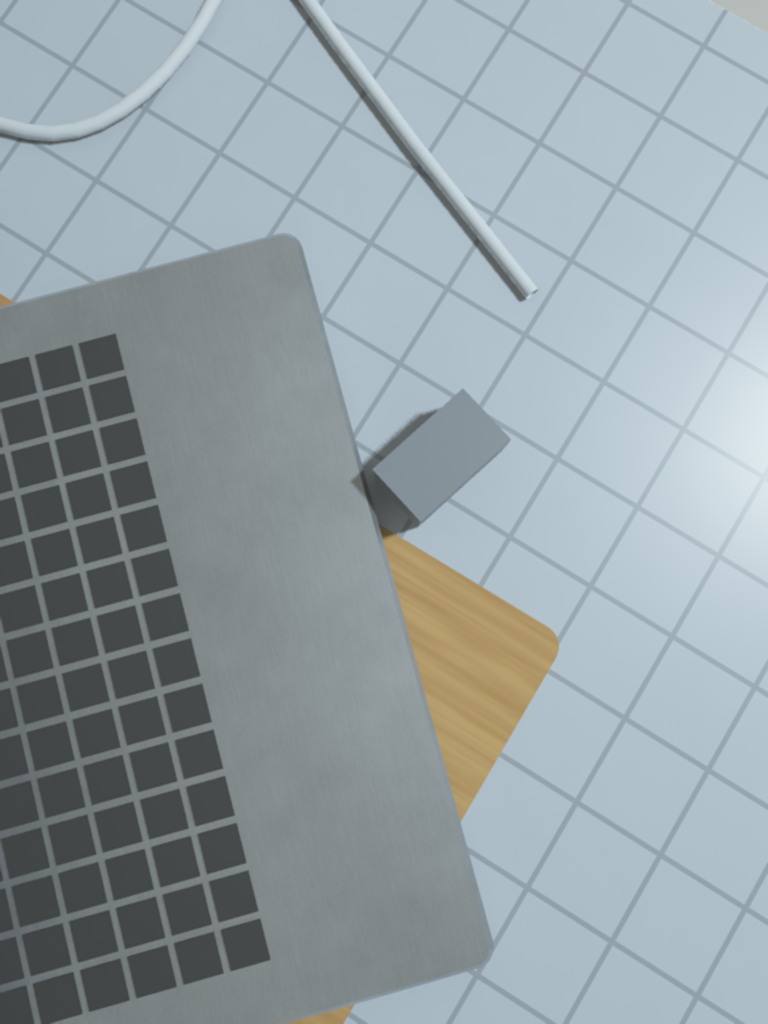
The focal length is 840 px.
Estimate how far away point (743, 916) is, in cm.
34.3
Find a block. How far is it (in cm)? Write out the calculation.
Pixel: (440, 457)
Endpoints: (393, 499), (487, 414)
Apparent size = √((487 - 393)² + (499 - 414)²) = 127 px
Actual size ≈ 5.2 cm
Distance from the camera = focal length × actual size / apparent size = 840 × 5.2 / 127 = 34.4 cm
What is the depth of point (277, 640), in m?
0.34
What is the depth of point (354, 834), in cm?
33.5
